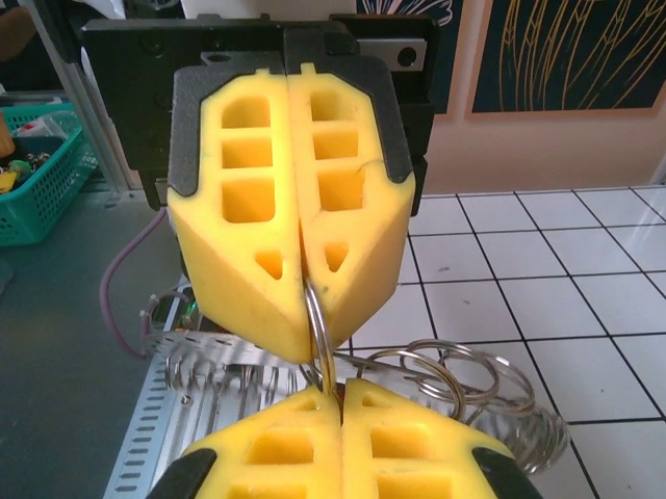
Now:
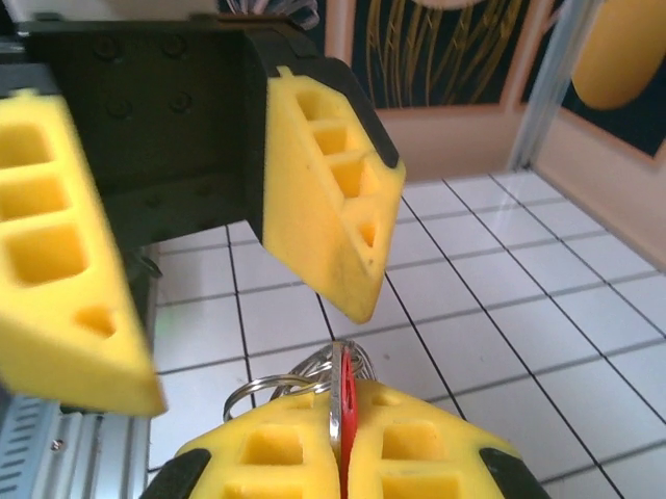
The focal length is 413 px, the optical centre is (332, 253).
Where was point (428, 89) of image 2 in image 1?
[565, 90]
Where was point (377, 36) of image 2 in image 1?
[513, 34]
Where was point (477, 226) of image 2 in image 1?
[608, 242]
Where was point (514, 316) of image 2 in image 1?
[644, 349]
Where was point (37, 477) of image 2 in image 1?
[170, 424]
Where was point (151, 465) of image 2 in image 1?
hidden
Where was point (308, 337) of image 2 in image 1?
[412, 338]
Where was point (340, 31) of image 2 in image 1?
[474, 29]
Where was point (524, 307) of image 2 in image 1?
[661, 340]
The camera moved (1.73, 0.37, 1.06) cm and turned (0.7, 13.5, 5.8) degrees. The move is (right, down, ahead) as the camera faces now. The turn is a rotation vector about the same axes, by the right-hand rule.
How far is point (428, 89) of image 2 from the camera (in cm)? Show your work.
Same point in image 1: (565, 90)
Lens distortion: small
Corrected for the turn = (565, 90) rotated by (-0.7, -13.5, -5.8) degrees = (434, 94)
Parallax in x = 434 - 428 = 6 px, too small to triangulate
Depth by eye ≈ 72.6 cm
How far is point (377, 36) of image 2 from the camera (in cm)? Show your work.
Same point in image 1: (513, 34)
Lens distortion: small
Corrected for the turn = (513, 34) rotated by (-0.7, -13.5, -5.8) degrees = (385, 43)
Parallax in x = 385 - 377 = 8 px, too small to triangulate
Depth by eye ≈ 64.8 cm
